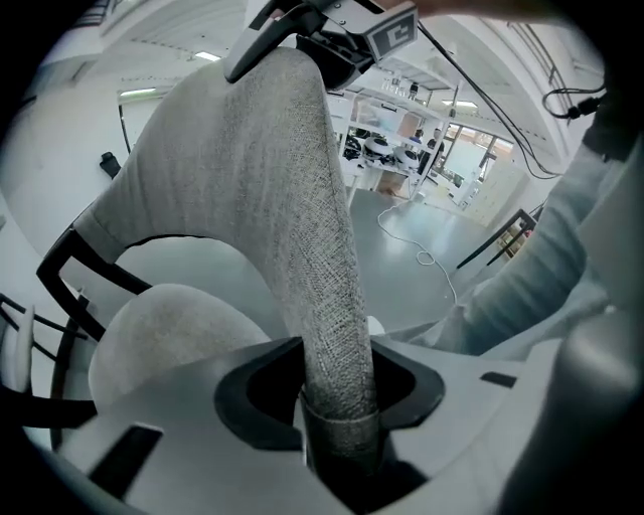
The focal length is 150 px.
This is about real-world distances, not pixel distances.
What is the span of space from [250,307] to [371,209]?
4.596 feet

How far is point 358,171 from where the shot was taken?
0.931 meters

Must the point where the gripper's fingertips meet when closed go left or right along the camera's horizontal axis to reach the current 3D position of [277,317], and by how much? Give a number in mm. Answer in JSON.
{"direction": "left", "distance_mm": 209}

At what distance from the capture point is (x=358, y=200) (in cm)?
158.0

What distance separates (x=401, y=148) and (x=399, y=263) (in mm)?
1538

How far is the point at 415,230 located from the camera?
1.357m

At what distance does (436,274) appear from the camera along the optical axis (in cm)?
101.2

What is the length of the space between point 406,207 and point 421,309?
4.460 ft

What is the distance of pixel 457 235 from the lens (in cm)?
149.1

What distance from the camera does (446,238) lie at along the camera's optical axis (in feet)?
4.524

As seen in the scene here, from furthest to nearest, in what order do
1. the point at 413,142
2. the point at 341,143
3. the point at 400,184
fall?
the point at 400,184 > the point at 413,142 > the point at 341,143

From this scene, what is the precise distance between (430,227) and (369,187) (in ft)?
3.240

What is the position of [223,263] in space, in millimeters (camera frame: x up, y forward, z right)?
(-10, 813, -574)

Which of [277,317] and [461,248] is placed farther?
[461,248]

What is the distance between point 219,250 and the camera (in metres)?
0.866

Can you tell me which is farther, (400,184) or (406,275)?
(400,184)

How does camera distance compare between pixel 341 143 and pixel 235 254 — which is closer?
pixel 235 254

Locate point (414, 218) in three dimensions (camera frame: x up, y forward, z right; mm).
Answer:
(478, 1522, 1039)

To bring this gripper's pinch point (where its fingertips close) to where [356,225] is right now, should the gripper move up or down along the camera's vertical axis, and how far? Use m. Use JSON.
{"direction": "up", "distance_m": 0.354}

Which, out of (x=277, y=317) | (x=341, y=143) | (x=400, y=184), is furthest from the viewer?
(x=400, y=184)

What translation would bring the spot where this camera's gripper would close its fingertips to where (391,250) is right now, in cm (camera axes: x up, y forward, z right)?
(13.3, 99.4, 53.3)

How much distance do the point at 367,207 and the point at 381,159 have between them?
25.56 inches

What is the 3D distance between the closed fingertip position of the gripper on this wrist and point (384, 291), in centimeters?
85.4

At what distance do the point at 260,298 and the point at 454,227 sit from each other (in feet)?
7.647

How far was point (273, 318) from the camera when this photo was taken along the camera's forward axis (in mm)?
658

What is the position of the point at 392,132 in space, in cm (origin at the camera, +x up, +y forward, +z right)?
(136.1, 123.0, 75.4)

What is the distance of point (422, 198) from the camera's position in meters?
2.139
